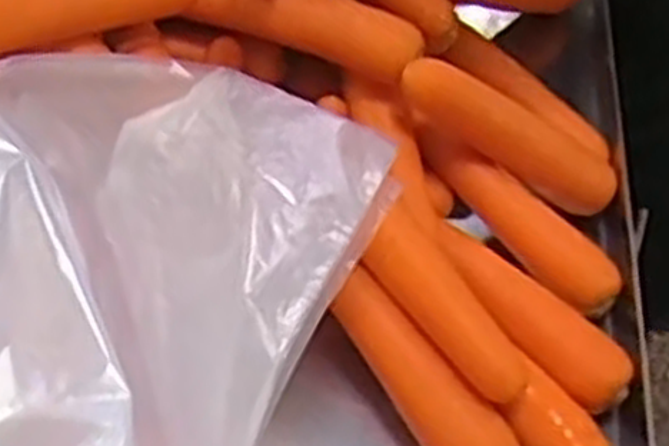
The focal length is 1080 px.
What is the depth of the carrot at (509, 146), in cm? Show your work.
Opposite edges: (402, 72), (612, 199)
Actual span ≈ 15.8 cm
Apparent span = √((612 − 402)² + (199 − 72)²) = 245 px
Distance from the camera = focal length × actual span / apparent span = 1080 × 15.8 / 245 = 69.6 cm
